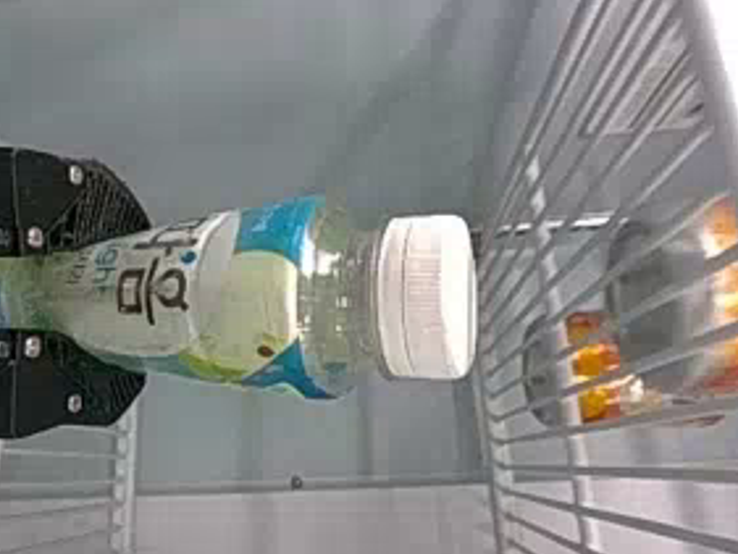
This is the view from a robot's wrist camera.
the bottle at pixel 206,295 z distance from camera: 14 cm
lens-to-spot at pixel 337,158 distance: 34 cm
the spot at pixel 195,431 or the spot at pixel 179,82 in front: The spot at pixel 179,82
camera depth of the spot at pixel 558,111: 27 cm
